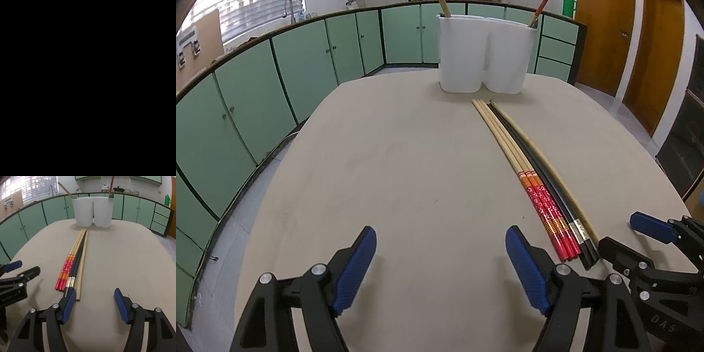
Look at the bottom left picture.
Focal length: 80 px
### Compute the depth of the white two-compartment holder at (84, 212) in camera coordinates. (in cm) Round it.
26

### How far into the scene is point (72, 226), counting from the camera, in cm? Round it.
33

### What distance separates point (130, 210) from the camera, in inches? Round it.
57

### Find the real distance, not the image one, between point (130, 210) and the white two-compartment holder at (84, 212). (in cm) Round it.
185

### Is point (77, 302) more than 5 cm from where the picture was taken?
yes

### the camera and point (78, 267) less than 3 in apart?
no

